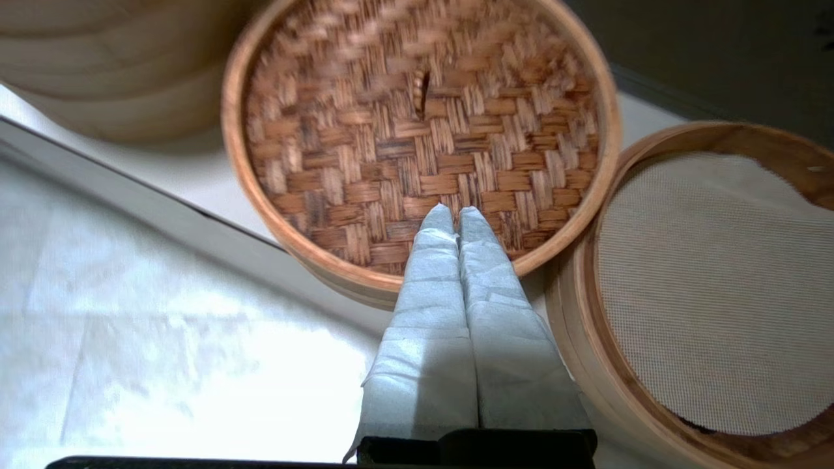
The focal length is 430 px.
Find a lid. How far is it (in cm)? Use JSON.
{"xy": [417, 130], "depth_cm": 28.3}
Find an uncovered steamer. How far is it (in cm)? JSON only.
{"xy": [573, 338], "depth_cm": 30.1}
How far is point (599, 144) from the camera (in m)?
0.29
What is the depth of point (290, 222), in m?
0.27
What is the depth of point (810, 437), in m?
0.30
